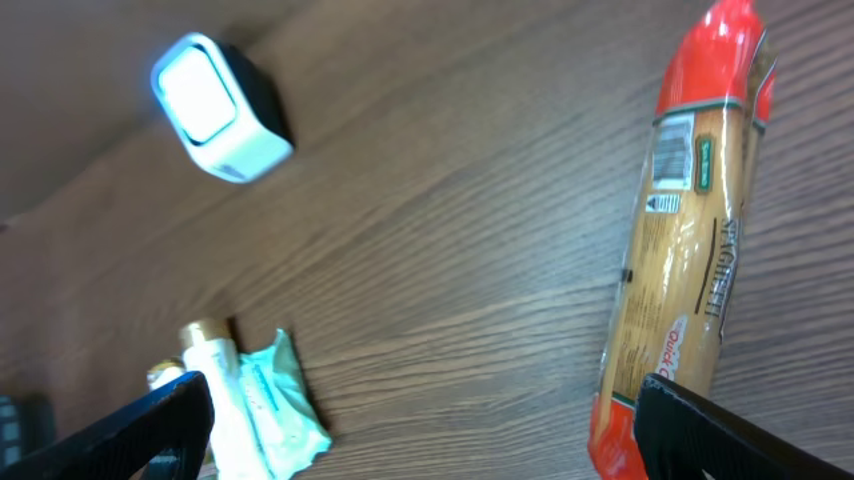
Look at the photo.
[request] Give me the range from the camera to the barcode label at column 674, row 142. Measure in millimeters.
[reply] That's 259 mm.
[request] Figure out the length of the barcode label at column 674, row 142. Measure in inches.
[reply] 2 in end to end.
